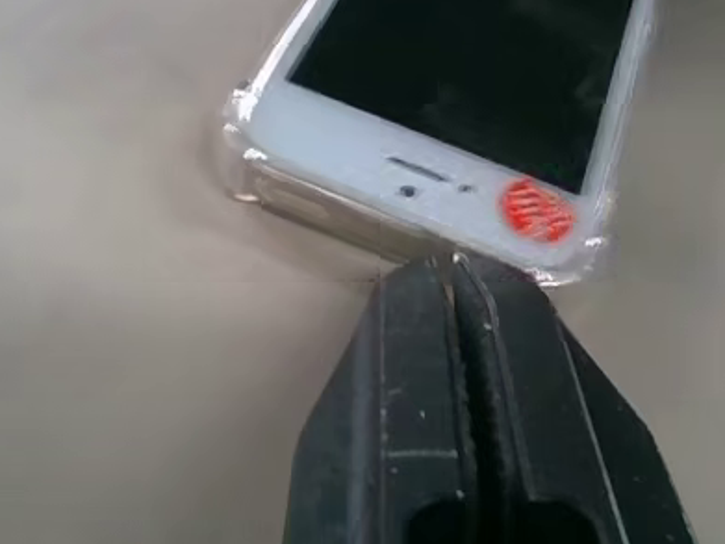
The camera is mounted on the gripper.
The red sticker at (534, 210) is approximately 1.1 centimeters in width.
